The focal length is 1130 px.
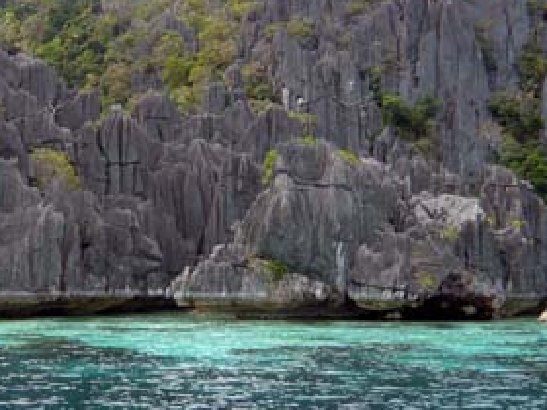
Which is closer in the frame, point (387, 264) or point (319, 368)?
point (319, 368)

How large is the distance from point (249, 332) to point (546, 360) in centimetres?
1557

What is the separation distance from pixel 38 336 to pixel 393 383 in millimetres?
20899

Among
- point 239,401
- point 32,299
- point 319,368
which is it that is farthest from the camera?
point 32,299

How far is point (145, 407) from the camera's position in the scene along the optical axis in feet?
99.3

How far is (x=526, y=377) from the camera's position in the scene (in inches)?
1551

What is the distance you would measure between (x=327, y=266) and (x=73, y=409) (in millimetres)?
37067

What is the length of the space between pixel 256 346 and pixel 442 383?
42.9 feet

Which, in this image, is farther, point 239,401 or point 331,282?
point 331,282

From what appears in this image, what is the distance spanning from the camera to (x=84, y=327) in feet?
194

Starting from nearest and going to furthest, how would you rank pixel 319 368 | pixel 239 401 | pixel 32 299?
pixel 239 401, pixel 319 368, pixel 32 299

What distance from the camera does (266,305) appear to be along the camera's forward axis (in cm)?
6590

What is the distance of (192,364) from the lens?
136 ft

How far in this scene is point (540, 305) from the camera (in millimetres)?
75839

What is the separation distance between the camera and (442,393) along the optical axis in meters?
34.6

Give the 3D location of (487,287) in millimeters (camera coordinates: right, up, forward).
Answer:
(12493, -4857, 68426)

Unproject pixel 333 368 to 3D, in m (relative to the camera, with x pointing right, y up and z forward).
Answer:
(2.07, -5.77, 40.69)

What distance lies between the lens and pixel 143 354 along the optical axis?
4465 centimetres

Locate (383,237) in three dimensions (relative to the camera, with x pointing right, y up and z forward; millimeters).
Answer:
(6322, -1847, 66464)

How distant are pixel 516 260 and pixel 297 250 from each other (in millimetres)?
15318

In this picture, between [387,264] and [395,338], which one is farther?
[387,264]

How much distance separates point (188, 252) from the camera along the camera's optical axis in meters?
79.4

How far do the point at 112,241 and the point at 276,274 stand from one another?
12.6m
